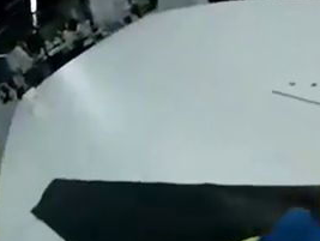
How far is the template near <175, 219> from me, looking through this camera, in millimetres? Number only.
259
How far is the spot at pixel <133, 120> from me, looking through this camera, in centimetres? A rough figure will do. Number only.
49
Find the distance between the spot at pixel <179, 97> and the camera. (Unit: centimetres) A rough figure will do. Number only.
48
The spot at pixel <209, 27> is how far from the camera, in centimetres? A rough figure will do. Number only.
82
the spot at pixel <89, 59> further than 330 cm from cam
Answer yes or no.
no
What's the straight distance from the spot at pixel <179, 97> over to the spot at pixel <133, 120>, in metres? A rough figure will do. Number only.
0.10
